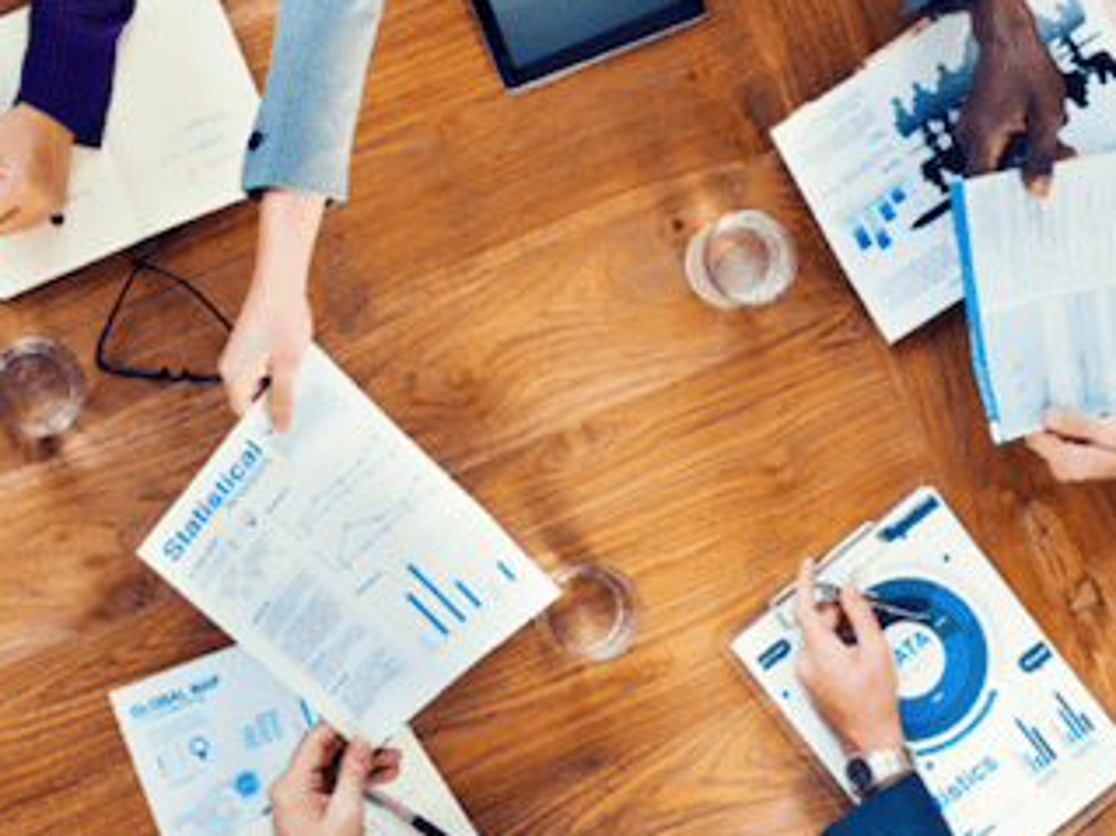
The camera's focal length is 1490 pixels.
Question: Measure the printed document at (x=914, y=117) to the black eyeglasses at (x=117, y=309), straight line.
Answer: about 0.69 metres

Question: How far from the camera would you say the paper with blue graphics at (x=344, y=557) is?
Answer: about 1.19 metres

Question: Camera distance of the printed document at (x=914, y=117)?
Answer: about 1.26 metres

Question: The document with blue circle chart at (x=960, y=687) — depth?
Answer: about 1.23 metres

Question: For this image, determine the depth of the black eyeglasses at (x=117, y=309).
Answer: about 1.21 metres

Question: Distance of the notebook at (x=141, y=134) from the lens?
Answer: about 1.20 metres

